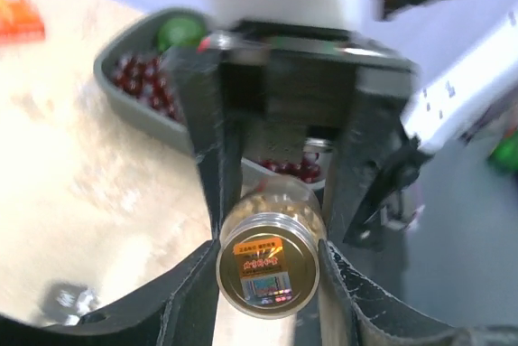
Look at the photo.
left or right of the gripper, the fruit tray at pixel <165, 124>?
left
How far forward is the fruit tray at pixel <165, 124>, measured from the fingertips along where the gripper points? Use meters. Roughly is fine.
0.27 meters
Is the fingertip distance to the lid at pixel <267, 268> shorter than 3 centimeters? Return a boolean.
true
